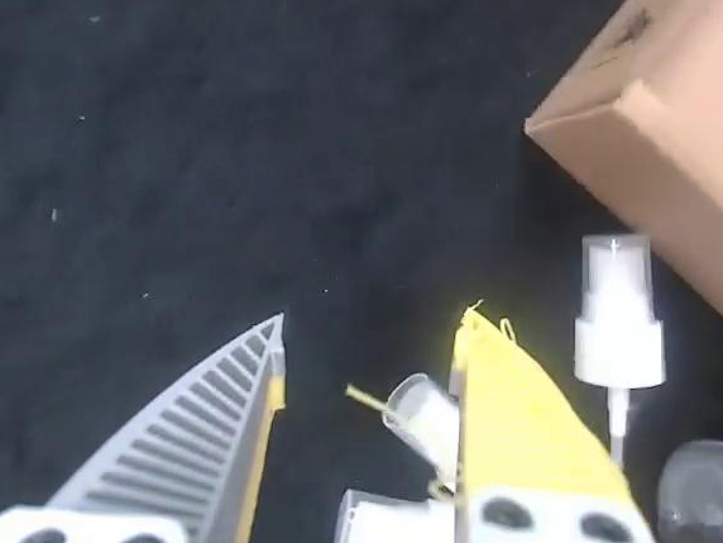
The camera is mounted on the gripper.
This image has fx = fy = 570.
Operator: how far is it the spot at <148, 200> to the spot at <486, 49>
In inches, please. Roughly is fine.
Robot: 5
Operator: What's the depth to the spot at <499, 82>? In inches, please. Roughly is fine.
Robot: 8
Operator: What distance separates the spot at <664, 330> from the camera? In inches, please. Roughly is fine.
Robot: 8
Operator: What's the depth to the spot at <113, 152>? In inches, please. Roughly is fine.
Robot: 8
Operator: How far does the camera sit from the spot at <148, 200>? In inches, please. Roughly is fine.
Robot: 8
